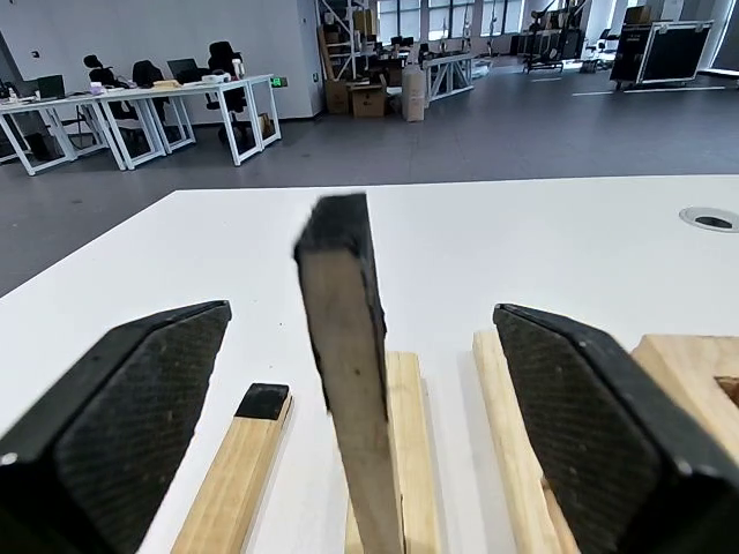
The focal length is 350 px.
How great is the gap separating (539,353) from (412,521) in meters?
0.101

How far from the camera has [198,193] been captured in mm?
554

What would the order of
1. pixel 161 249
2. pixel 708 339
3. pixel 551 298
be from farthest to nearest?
pixel 161 249
pixel 551 298
pixel 708 339

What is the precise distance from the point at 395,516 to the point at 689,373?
17.6 centimetres

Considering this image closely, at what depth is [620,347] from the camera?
0.064 meters

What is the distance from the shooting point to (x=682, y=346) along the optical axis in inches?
7.32

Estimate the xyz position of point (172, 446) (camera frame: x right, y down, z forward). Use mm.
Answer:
(-40, 30, 71)

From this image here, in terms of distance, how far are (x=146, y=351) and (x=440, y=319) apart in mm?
218

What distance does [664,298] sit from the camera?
0.261 meters

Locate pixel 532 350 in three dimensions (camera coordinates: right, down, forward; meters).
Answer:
(0.037, 0.012, 0.078)

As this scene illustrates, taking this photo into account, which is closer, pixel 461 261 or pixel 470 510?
pixel 470 510

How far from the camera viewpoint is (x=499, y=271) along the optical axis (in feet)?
1.009

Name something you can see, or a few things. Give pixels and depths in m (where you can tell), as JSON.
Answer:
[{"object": "hall", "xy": [462, 104]}, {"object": "tilted stick", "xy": [348, 382], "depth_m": 0.063}]

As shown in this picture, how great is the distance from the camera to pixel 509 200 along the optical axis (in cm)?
43.3

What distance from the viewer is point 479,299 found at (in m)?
0.278

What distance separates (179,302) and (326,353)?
0.294 m

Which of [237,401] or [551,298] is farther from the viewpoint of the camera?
[551,298]

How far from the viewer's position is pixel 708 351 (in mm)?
181
